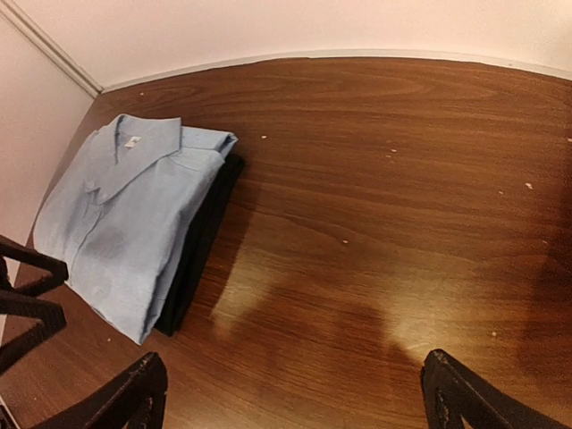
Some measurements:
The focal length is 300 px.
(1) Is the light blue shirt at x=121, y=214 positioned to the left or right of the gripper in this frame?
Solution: left
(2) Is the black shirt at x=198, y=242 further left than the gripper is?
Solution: yes
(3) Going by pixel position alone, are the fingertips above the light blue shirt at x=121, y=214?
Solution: no
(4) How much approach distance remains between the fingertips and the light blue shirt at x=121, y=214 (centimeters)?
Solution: ~19.3 cm
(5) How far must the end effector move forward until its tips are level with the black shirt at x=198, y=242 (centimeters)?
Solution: ~19.3 cm
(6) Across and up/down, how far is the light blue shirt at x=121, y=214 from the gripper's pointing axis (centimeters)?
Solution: left 17.8 cm, then down 2.8 cm
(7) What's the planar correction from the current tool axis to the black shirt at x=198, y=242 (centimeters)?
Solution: left 9.4 cm, then down 5.7 cm
